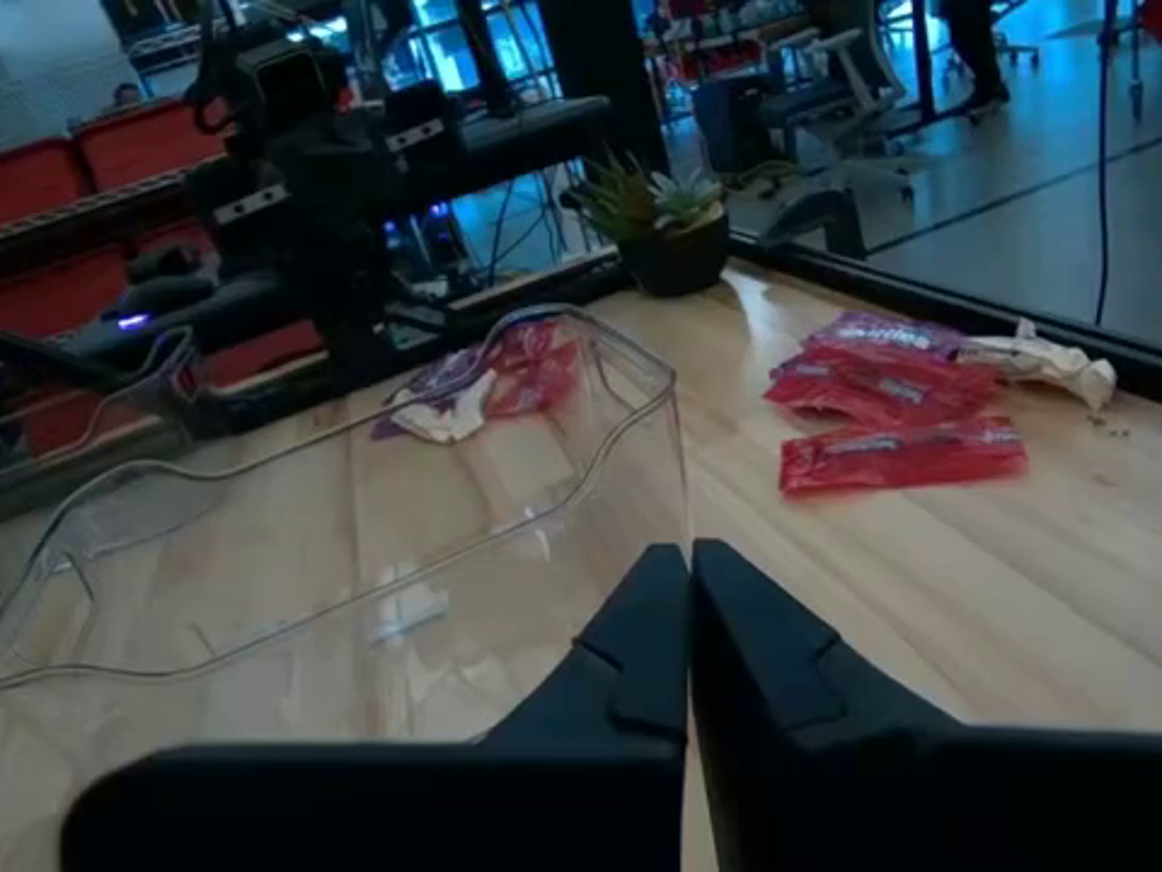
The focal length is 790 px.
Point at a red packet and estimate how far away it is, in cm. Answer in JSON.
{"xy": [952, 451], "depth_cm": 36.5}
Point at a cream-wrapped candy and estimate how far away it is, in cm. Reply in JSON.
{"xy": [1027, 359], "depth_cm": 39.8}
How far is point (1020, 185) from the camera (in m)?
3.641
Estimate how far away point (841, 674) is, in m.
0.068
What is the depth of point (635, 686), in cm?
6.6
